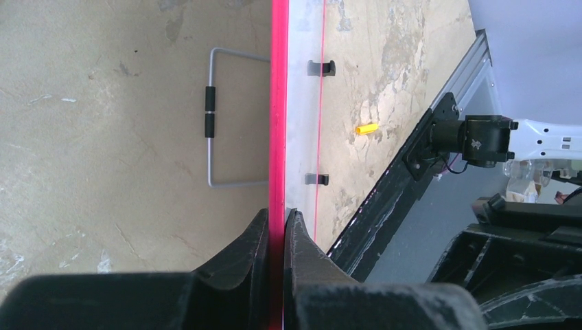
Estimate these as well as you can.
camera to point (x=254, y=242) distance pls
[cm] Just the number.
9.9
Distance, point (x=559, y=252) to point (x=254, y=242) in cm? Just the number.
15.0
What is the depth value of point (x=495, y=215) in cm? Just the number.
18.4
Could you estimate how far point (x=117, y=259) is from the camera in cm? Just the number.
29.1
closer one? point (x=200, y=187) / point (x=316, y=173)
point (x=200, y=187)
